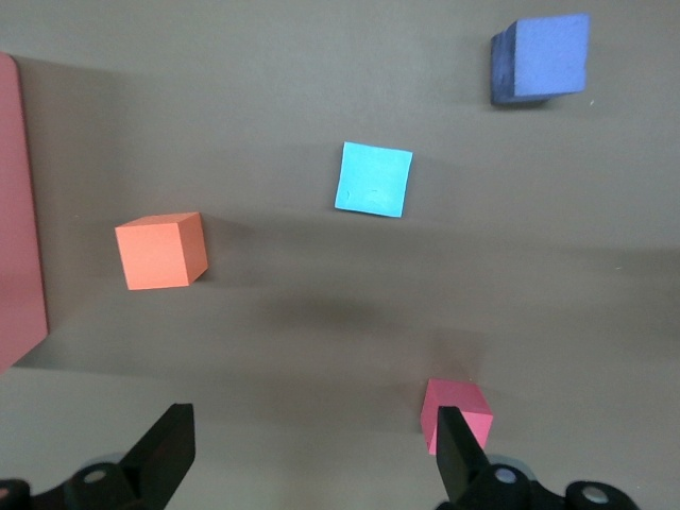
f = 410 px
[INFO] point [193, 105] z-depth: 0.40 metres.
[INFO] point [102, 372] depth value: 0.49 metres.
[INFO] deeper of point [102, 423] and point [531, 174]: Point [102, 423].
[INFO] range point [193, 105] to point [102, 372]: 0.33 metres.
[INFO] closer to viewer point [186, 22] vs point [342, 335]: Point [186, 22].
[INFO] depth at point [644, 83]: 0.40 metres.
